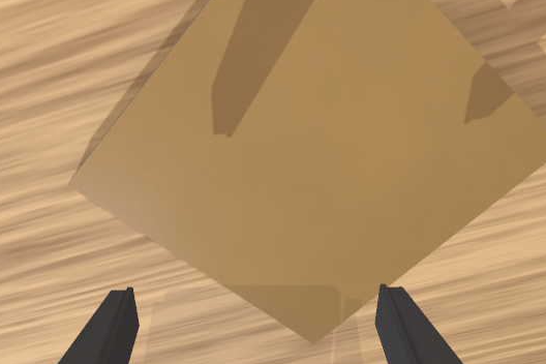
The tile is positioned to the gripper's right.
The TCP, moving up or down in the tool frame to center on the tile, needs to go 0.035 m up.
The fingertips would come level with the tile after a forward move of 0.032 m.
